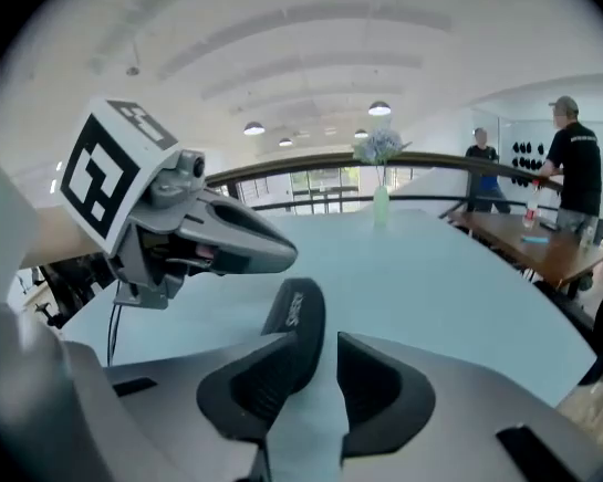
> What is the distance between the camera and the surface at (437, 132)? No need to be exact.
291 cm
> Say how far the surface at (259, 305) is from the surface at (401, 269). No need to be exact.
28 cm
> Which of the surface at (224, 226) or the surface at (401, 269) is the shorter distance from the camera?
the surface at (224, 226)
